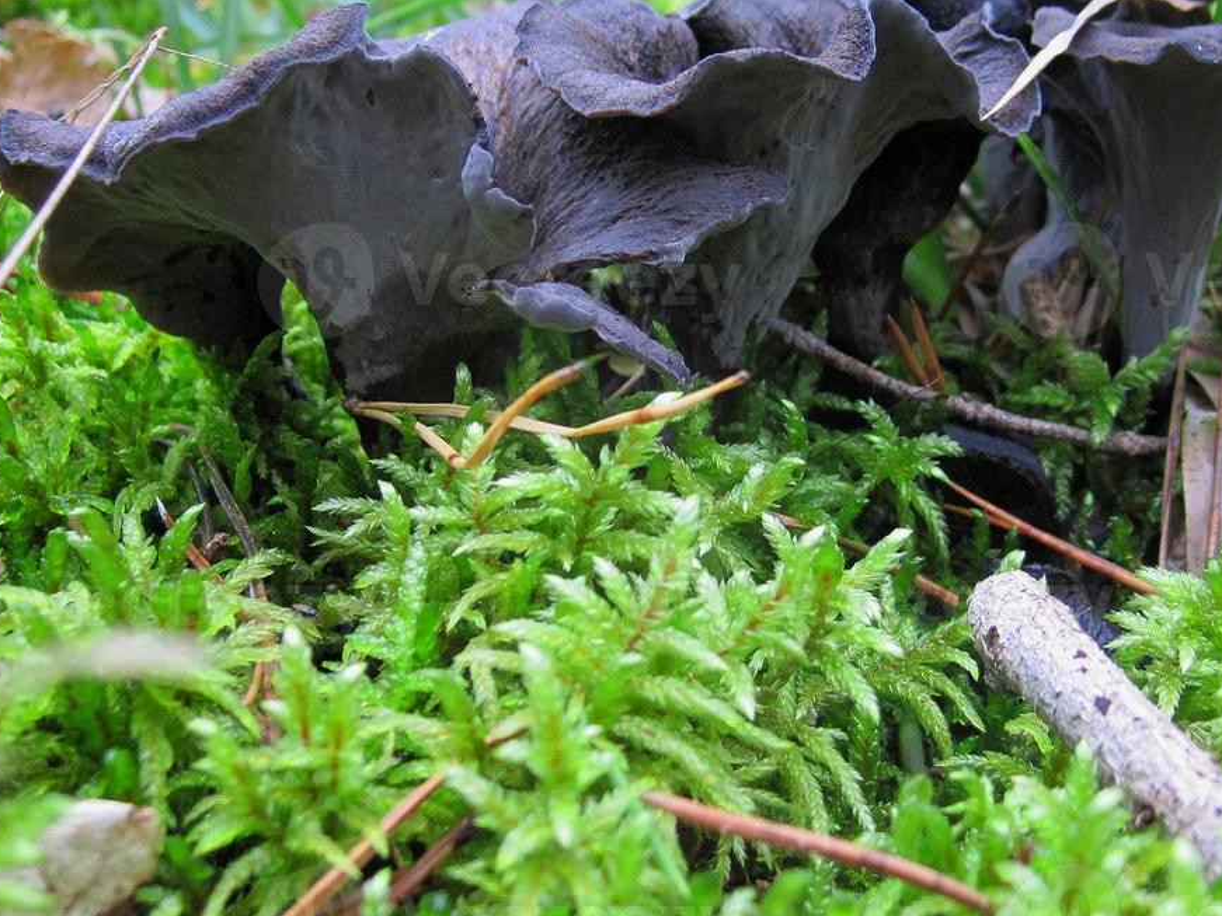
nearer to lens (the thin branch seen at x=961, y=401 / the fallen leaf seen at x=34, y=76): thin branch
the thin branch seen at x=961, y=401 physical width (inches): 0.1
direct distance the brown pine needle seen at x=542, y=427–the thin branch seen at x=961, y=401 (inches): 2.2
